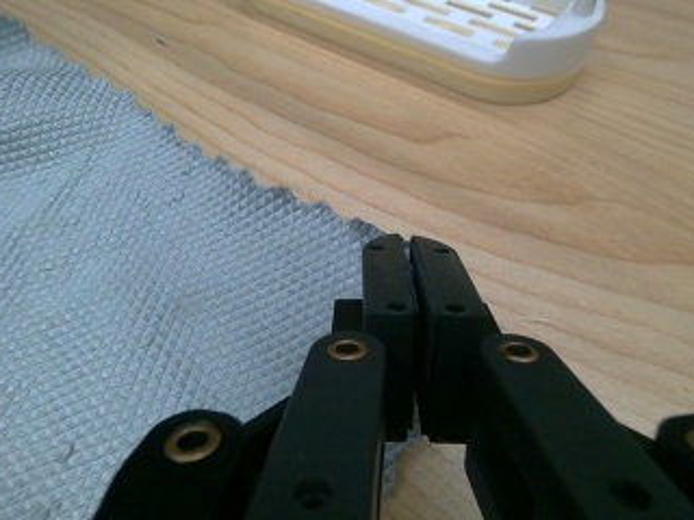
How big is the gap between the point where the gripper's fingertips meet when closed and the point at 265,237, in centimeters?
4.1

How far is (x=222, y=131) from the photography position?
0.173m

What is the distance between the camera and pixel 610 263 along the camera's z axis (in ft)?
0.439

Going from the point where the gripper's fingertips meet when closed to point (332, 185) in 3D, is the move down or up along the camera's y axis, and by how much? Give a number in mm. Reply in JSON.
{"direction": "up", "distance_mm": 33}

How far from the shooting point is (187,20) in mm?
217

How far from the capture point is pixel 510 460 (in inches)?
2.45

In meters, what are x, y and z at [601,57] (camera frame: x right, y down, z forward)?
(0.107, -0.085, 0.192)

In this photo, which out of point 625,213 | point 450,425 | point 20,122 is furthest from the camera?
point 20,122

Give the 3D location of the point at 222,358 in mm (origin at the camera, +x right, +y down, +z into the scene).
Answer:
(-27, 21, 103)

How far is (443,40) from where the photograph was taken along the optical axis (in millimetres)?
173

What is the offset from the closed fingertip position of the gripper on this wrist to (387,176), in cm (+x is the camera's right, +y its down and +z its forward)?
(0.0, -3.6, 4.5)

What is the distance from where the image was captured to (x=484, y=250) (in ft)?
0.453

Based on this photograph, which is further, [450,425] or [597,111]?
[597,111]

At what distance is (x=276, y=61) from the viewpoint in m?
0.197

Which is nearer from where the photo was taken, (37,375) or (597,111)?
(37,375)

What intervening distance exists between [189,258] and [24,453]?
0.055 metres

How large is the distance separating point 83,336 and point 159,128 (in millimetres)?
90

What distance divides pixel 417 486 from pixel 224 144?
0.417 feet

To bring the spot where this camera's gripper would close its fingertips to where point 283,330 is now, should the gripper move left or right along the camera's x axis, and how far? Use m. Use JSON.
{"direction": "left", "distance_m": 0.028}

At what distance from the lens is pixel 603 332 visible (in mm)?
122

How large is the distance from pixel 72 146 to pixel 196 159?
0.147ft

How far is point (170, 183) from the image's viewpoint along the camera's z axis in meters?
0.151

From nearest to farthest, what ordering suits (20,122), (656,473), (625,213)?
1. (656,473)
2. (625,213)
3. (20,122)

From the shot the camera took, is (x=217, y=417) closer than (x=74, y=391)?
Yes

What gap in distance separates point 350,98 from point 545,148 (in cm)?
7.4

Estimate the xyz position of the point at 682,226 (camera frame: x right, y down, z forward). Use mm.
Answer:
(104, -10, 141)

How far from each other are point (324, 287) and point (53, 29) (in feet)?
0.648
